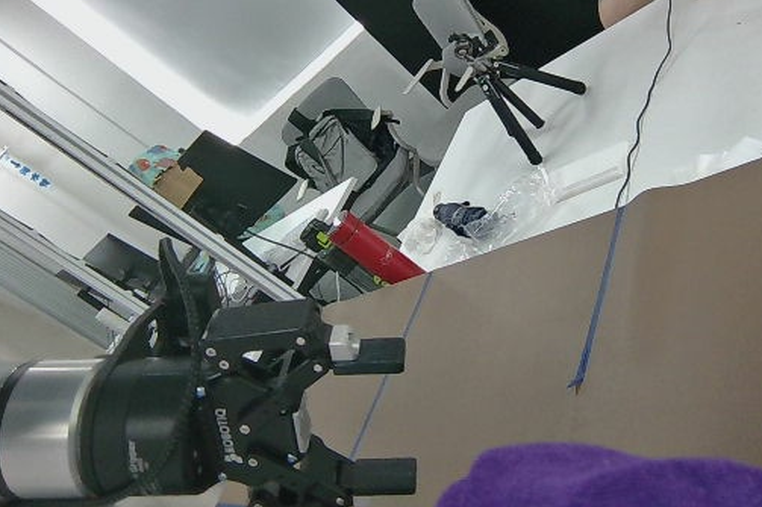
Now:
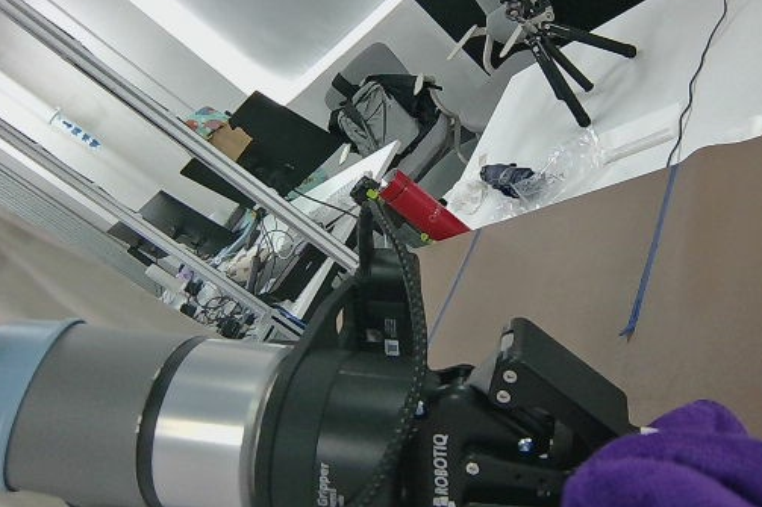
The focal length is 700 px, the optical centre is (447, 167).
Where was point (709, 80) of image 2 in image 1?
[656, 118]
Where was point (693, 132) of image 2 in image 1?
[641, 170]
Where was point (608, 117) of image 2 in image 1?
[559, 154]
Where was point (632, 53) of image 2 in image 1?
[581, 90]
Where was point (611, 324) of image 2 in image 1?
[560, 375]
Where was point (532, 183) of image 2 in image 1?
[484, 224]
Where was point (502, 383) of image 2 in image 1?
moved
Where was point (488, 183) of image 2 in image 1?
[442, 223]
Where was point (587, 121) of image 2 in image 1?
[538, 159]
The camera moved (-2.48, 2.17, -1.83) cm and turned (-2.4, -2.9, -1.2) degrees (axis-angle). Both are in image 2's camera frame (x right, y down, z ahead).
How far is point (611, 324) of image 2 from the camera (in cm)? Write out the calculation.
In image 1: (560, 375)
Lens distortion: small
Without the rotation = (560, 375) rotated by (2.4, 2.9, 1.2) degrees = (591, 348)
Parallax in y = 348 − 324 = 24 px
Pixels from centre = 348 − 167 = 181 px
Depth = (focal length × move down − pixels from centre × move ahead) / parallax = (700 × 2.17 − 181 × (-1.83)) / 24 = (1519 − (-331.23)) / 24 = 1850.23 / 24 = 77.1 cm
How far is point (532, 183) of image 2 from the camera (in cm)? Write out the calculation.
In image 1: (484, 224)
Lens distortion: small
Without the rotation = (484, 224) rotated by (2.4, 2.9, 1.2) degrees = (519, 196)
Parallax in x = 519 − 532 = -13 px
Pixels from centre = 519 − 447 = 72 px
Depth = (focal length × move right − pixels from centre × move ahead) / parallax = (700 × (-2.48) − 72 × (-1.83)) / (-13) = (-1736 − (-131.76)) / (-13) = -1604.24 / (-13) = 123.4 cm
